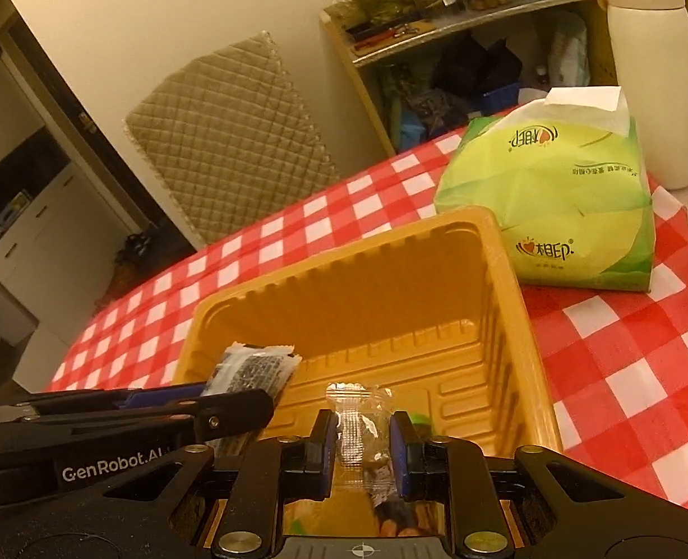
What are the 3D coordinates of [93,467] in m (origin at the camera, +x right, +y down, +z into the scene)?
(-0.072, 0.051, 0.094)

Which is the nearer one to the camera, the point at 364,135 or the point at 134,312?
the point at 134,312

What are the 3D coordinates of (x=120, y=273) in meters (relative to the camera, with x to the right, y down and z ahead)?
(-1.531, -0.073, 2.582)

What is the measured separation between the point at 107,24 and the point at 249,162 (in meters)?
0.645

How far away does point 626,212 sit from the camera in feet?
0.591

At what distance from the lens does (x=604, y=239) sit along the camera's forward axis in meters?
0.195

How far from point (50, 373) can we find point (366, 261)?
231.9cm

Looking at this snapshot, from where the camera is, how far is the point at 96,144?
2639 millimetres

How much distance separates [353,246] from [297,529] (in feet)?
0.564

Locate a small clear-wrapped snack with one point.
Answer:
(360, 426)

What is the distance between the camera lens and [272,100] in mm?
944

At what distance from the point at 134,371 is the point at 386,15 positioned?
0.920 meters

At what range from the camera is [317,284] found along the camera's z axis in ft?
0.887

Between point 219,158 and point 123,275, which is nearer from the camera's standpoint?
point 219,158

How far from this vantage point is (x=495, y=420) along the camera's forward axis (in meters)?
0.201

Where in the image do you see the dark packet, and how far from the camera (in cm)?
(256, 367), 21.0 cm

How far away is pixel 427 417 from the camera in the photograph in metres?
0.223

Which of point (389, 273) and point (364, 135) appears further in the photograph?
point (364, 135)

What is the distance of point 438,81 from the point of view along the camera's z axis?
1.046 metres
